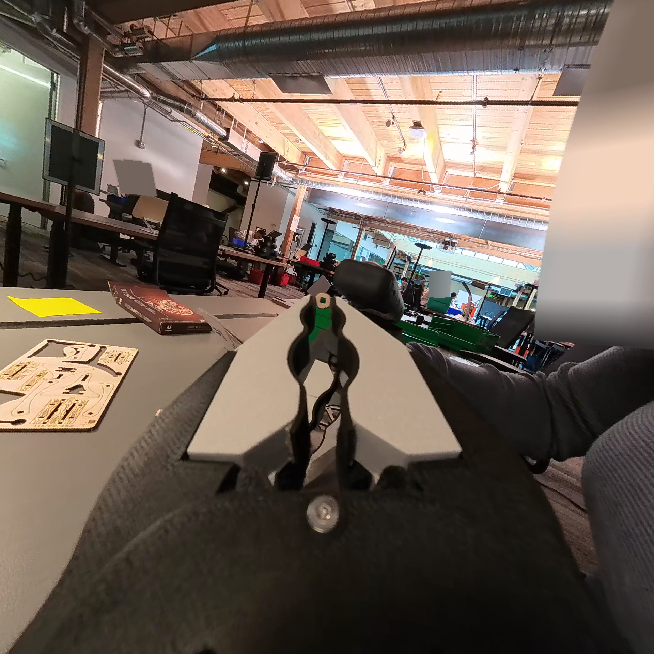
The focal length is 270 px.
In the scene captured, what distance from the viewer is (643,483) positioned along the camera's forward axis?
18.9cm

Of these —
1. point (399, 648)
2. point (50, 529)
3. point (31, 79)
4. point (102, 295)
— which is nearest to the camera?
point (399, 648)

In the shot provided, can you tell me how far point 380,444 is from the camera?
0.067 meters

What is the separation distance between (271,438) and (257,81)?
219.23 inches

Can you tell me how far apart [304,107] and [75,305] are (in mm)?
5819

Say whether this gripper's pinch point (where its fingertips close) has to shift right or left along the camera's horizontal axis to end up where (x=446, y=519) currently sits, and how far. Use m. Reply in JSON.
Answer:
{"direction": "right", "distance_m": 0.021}

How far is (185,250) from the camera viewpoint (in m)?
2.073

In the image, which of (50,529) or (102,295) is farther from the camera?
(102,295)

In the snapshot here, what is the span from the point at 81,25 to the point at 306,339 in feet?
17.848

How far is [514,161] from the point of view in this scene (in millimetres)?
4038

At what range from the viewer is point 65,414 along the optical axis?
0.743ft

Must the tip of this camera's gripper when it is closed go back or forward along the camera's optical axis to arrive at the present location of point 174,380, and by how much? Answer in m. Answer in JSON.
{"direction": "forward", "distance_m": 0.173}

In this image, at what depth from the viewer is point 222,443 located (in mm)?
66

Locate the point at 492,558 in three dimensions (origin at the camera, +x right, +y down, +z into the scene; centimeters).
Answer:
(2.7, 3.8, 4.5)

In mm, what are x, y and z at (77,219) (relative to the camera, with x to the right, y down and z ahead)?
(-1514, -655, 1667)

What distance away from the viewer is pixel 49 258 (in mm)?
1920

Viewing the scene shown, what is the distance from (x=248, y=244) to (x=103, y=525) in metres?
4.400

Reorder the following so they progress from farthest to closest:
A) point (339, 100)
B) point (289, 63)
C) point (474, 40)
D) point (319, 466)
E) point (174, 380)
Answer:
1. point (339, 100)
2. point (289, 63)
3. point (474, 40)
4. point (174, 380)
5. point (319, 466)

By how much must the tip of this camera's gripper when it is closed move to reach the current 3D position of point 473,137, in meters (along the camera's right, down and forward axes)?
(2.243, -2.887, 4.056)

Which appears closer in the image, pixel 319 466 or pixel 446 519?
pixel 446 519

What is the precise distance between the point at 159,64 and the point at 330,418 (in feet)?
16.842

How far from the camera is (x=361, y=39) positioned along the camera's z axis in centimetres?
223.7

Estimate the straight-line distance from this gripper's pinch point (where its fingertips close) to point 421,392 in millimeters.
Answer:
84

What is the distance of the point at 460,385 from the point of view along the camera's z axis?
0.320 meters

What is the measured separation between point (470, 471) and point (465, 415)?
16mm

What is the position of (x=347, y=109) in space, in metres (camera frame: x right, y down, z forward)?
(0.324, -3.372, 4.247)

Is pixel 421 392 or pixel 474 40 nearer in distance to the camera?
pixel 421 392
